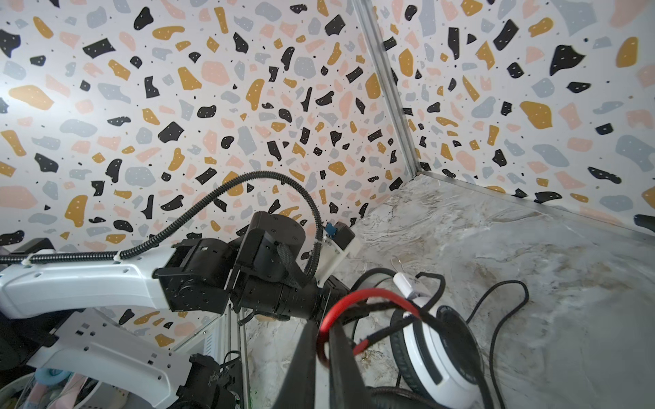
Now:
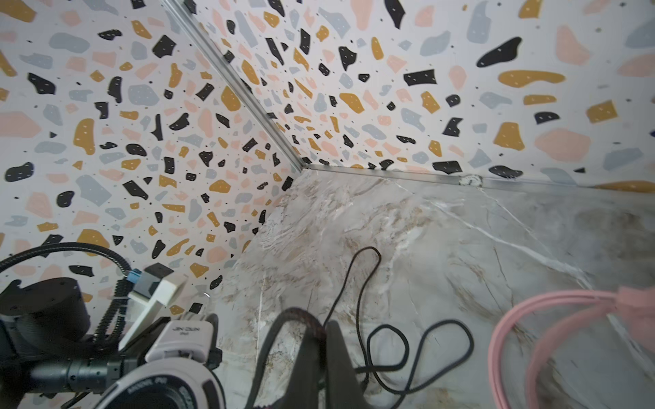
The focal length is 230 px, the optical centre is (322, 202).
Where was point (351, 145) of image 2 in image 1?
[502, 163]
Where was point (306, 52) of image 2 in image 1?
[500, 48]
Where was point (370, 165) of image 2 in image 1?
[519, 192]
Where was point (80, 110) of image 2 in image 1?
[258, 71]
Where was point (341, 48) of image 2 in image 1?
[561, 47]
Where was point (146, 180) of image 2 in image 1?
[284, 144]
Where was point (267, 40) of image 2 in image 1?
[450, 30]
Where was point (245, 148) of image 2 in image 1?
[370, 138]
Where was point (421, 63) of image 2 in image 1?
out of view
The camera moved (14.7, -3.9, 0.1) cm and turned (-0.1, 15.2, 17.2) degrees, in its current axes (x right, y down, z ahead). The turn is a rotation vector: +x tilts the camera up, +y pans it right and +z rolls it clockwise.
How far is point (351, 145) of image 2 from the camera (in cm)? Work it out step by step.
Same point in image 1: (502, 163)
Lens distortion: small
Corrected for the turn = (502, 163) rotated by (0.1, -15.2, -17.2) degrees = (404, 132)
Shift in x = 404 - 351 = 53 px
Pixels from centre = 404 - 322 = 82 px
Depth = (focal length × move right - pixels from centre × move ahead) / shift = (230 × 14.7 - 82 × 0.1) / 53 = (3381 - 8.2) / 53 = 3372.8 / 53 = 63.6 cm
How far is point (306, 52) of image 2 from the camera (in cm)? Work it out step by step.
Same point in image 1: (500, 48)
Lens distortion: small, but non-square pixels can throw off triangulation
Estimated depth ≈ 47.8 cm
